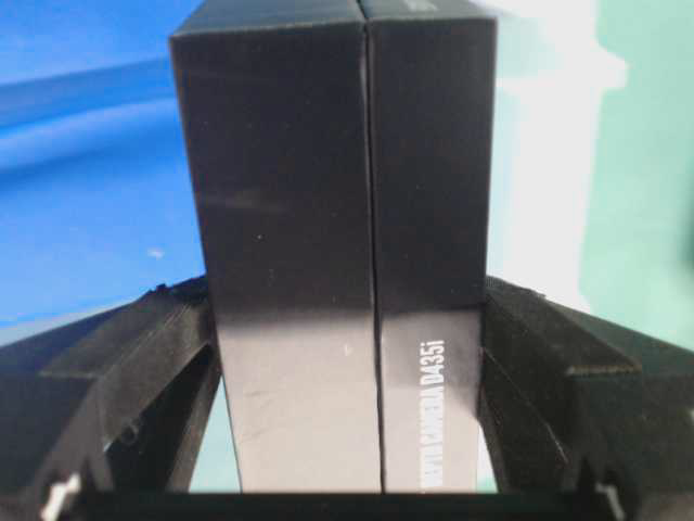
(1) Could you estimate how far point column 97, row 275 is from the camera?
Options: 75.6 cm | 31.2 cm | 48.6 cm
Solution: 31.2 cm
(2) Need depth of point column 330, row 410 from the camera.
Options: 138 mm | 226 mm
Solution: 138 mm
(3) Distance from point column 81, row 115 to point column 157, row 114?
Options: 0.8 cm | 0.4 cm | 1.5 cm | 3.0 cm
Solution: 3.0 cm
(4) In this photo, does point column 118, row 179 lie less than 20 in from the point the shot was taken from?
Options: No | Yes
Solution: Yes
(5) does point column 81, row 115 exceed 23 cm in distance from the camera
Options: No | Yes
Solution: Yes
